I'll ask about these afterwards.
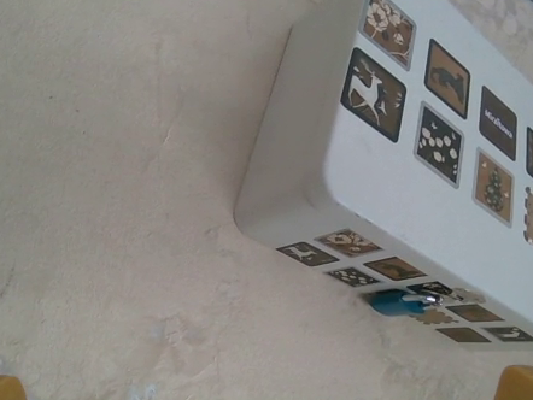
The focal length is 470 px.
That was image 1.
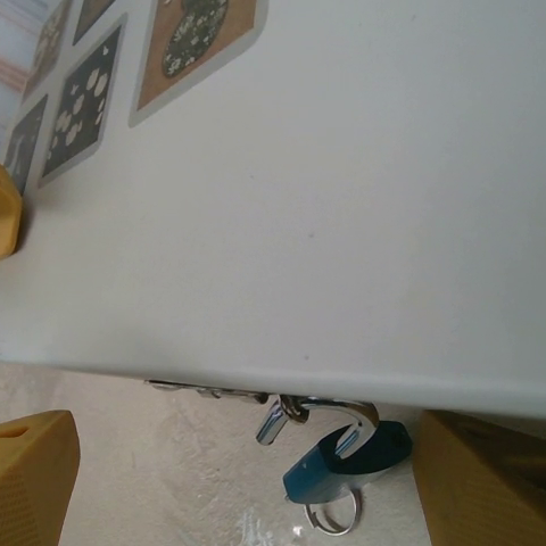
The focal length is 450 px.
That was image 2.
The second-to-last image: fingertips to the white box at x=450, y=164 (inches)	8
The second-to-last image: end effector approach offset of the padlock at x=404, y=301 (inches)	7
